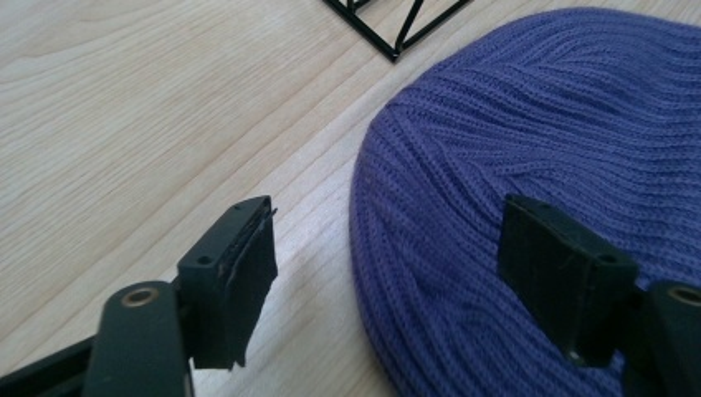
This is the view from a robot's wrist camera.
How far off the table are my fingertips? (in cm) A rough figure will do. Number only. 3
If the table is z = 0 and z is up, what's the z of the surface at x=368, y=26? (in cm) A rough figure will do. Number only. 0
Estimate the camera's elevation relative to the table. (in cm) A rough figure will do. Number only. 14
